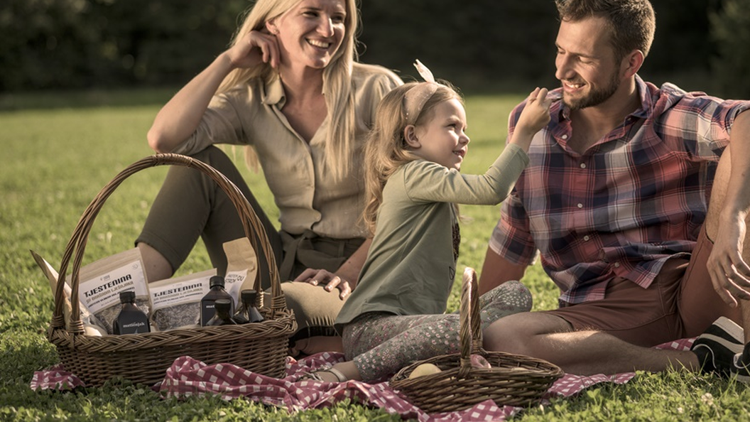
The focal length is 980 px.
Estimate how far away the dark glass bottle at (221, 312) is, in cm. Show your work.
Endpoints: (206, 323), (236, 323)
Real span: about 11.4 cm
Span in pixels = 236 - 206 = 30 px
Distance from the camera = focal length * real span / span in pixels = 980 * 11.4 / 30 = 372.4 cm
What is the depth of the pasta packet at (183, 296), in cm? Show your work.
Endpoints: (148, 289), (210, 289)
Real span: about 24.8 cm
Span in pixels = 210 - 148 = 62 px
Distance from the camera = focal length * real span / span in pixels = 980 * 24.8 / 62 = 392.0 cm
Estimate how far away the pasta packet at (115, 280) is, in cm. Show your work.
Endpoints: (88, 264), (111, 333)
Real span: about 29.5 cm
Span in pixels = sqrt((111 - 88)^2 + (333 - 264)^2) = 73 px
Distance from the camera = focal length * real span / span in pixels = 980 * 29.5 / 73 = 396.0 cm
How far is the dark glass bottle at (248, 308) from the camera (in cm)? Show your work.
Endpoints: (248, 289), (248, 323)
Real span: about 13.1 cm
Span in pixels = 323 - 289 = 34 px
Distance from the camera = focal length * real span / span in pixels = 980 * 13.1 / 34 = 377.6 cm
